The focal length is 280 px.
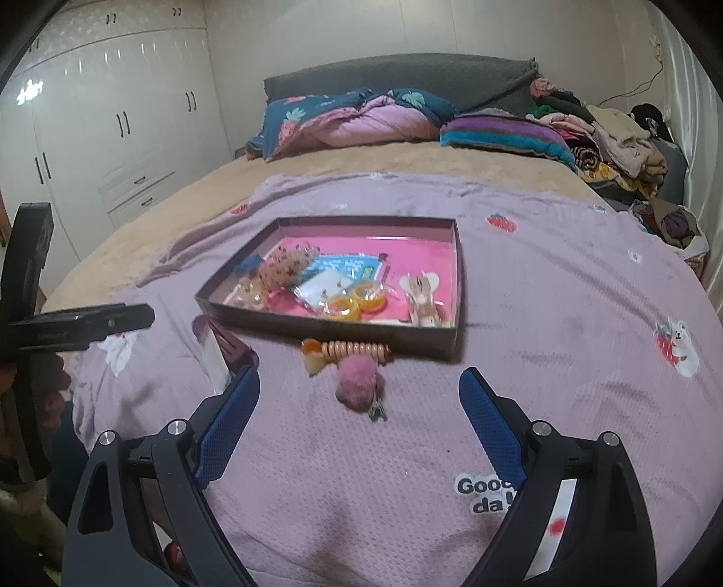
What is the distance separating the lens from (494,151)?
37.55 inches

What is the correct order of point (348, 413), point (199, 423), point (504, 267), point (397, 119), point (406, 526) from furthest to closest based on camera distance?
point (397, 119), point (504, 267), point (348, 413), point (406, 526), point (199, 423)

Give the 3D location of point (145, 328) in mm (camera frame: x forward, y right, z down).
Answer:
(156, -154, 23)

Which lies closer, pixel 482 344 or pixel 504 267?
pixel 482 344

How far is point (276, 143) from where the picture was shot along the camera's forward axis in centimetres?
122.6

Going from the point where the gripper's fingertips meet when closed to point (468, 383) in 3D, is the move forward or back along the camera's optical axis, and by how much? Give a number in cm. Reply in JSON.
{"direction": "back", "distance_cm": 2.3}

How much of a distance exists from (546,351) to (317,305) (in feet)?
0.804

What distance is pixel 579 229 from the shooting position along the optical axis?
0.388m

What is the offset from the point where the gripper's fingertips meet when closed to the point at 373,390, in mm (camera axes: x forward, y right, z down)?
(77, 10, 36)

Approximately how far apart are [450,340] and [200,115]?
299.7 centimetres

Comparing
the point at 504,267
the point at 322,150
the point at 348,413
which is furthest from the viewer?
the point at 322,150

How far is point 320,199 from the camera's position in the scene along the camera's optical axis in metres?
0.578

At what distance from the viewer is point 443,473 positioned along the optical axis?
0.161 metres

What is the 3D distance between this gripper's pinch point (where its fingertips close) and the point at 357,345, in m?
0.118

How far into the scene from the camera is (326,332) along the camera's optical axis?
0.258 m

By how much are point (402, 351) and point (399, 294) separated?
8.8cm

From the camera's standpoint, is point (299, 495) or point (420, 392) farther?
point (420, 392)

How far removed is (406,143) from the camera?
3.750 ft

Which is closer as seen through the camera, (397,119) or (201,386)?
(201,386)

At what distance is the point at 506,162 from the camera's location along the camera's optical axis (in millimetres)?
800

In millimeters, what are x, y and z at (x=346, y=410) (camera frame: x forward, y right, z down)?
(213, -10, 93)

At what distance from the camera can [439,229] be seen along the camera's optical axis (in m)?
0.395

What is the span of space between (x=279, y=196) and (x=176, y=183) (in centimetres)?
213.3

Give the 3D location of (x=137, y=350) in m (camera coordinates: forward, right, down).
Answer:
(0.292, -0.311, 0.075)

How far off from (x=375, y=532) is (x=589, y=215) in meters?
0.666

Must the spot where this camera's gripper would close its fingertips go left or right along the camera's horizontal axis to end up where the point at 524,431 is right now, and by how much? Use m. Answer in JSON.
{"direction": "right", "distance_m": 0.051}

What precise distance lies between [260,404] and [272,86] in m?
2.575
